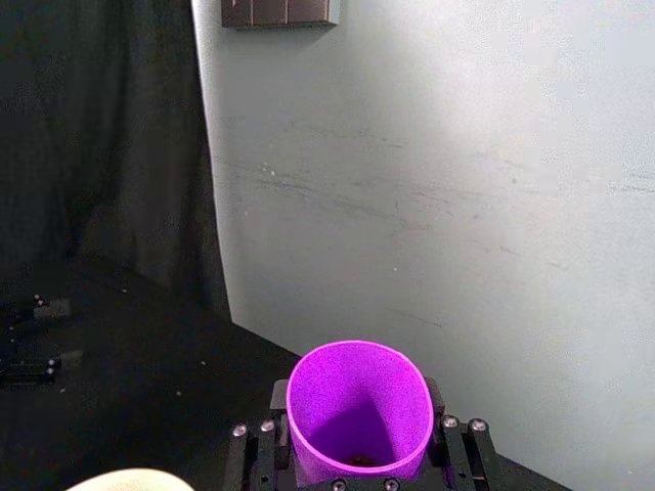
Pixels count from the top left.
Q1. Estimate, in the real 3D scene, the distance from the spot at pixel (92, 439) to the spot at pixel (480, 110).
A1. Estimated: 26.9 inches.

Q2. how far behind the spot at pixel (92, 439), depth-wise, is the spot at pixel (480, 110)?
A2. Just about 7.5 inches.

Q3. Estimate, in the real 3D scene, the distance from the spot at pixel (217, 153) to the spot at pixel (517, 259).
A3. approx 28.2 inches

Q4. How far is the spot at pixel (390, 212) to the spot at pixel (130, 431)?
A4. ~21.3 inches

Q5. Guess how far the spot at pixel (130, 431) is from the lens.
A5. Approximately 17.7 inches.

Q6. What depth does the camera see the spot at pixel (390, 212) at?
A6. It's roughly 30.2 inches from the lens.

Q7. Of the spot at pixel (517, 259) and the spot at pixel (192, 102), which sits deeper in the scene?
A7. It's the spot at pixel (192, 102).

